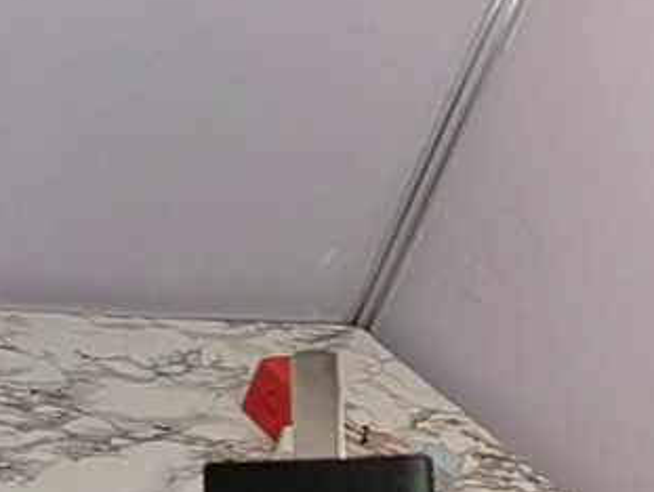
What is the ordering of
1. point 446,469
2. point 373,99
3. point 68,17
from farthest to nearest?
point 373,99, point 446,469, point 68,17

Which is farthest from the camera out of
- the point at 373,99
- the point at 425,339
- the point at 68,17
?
the point at 425,339

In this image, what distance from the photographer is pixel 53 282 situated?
2.309 feet

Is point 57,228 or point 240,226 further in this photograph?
point 240,226

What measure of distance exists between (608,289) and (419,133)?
0.334 meters

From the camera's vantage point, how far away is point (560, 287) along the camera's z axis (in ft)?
2.786

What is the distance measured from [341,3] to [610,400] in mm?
559

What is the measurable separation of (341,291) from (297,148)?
0.832ft

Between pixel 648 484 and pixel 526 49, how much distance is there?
1.901ft

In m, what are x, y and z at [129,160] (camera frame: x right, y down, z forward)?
(-0.200, -0.087, 0.701)

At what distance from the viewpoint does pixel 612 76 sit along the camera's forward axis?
825 mm

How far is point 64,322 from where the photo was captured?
675 millimetres

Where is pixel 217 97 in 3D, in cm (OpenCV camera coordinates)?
(-11.5, -15.7, 73.7)

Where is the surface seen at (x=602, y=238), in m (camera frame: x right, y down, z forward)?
(0.332, -0.010, 0.816)

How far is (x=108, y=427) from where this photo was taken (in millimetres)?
553

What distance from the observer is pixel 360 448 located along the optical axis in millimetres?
678

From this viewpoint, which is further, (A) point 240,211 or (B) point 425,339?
(B) point 425,339

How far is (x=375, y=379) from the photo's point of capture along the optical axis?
0.857 metres

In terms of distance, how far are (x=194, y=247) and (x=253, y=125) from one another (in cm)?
15.4

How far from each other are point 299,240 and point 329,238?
0.158 feet

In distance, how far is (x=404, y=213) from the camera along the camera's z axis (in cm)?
100.2

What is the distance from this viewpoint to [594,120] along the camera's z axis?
0.838 m
